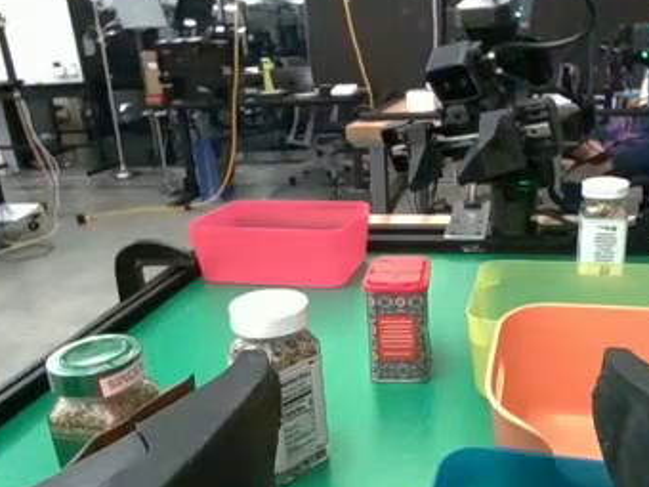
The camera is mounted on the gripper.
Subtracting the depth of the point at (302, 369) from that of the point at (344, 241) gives 35cm.
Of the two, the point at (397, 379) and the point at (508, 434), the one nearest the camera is the point at (508, 434).
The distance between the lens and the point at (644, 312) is 38cm.
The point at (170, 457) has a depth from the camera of 7cm.
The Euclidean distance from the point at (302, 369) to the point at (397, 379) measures 14cm.
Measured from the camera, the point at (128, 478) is 6cm away.
